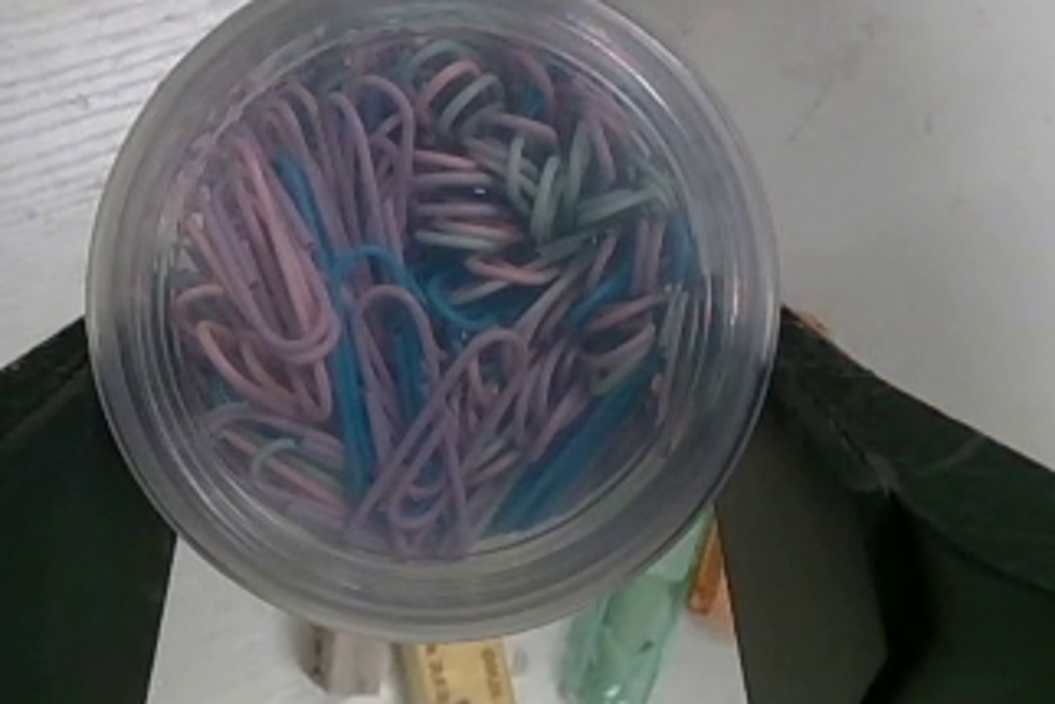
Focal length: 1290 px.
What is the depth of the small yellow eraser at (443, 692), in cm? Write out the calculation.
Physical size: about 2.4 cm
Opposite edges: (407, 699), (510, 681)
Size in pixels = sqrt((510 - 407)^2 + (699 - 681)^2) = 105 px
Distance = focal length * physical size / size in pixels = 1290 * 2.4 / 105 = 29.5 cm
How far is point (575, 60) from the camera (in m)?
0.117
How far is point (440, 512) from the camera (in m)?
0.113
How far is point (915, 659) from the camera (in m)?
0.074
